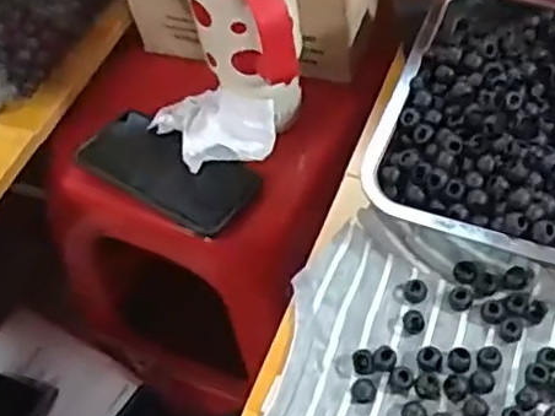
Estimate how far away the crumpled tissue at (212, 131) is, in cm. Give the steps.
Opposite edges: (150, 128), (273, 104)
Real size ≈ 11.2 cm
Apparent size = √((273 − 150)² + (128 − 104)²) = 125 px
Focal length ≈ 730 px
Depth = focal length × real size / apparent size = 730 × 11.2 / 125 = 65.4 cm
